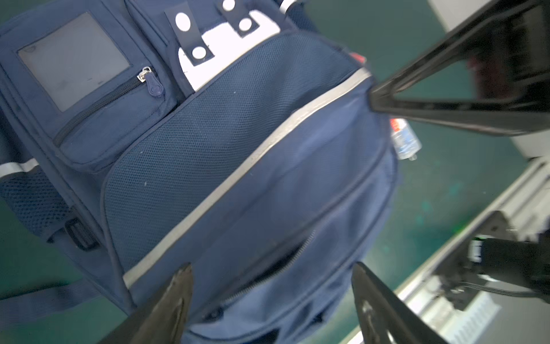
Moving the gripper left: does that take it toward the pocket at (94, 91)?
yes

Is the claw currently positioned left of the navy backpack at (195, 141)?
no

